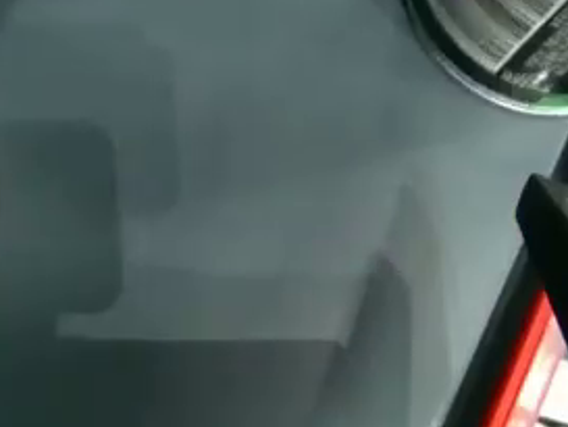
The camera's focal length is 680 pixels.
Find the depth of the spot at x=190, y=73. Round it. 17 cm
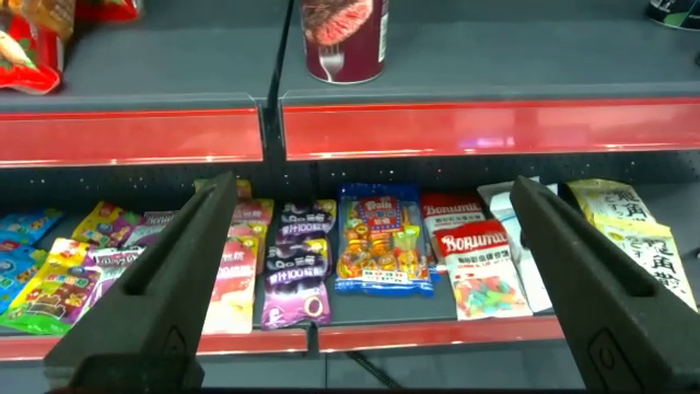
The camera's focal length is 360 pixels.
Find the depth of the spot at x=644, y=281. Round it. 8 cm
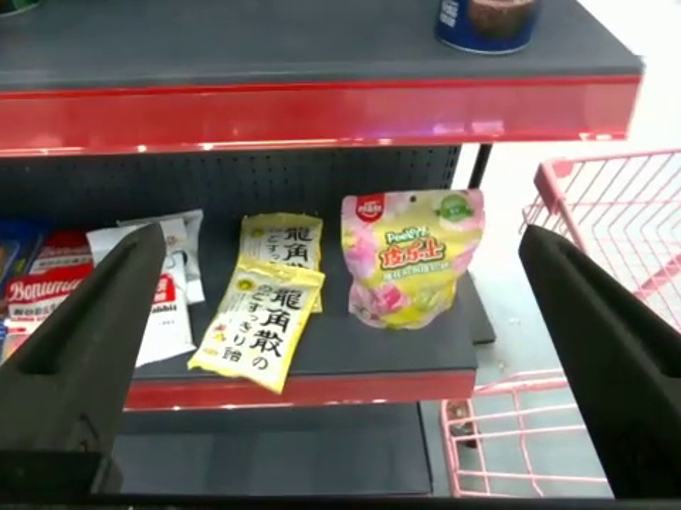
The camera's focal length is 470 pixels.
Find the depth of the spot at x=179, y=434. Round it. 93 cm
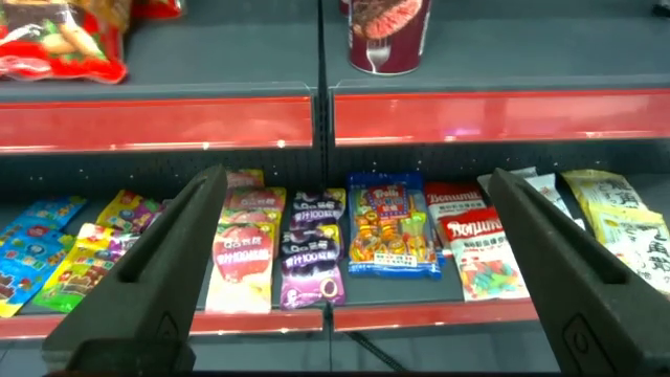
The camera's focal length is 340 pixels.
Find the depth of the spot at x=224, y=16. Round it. 37 cm
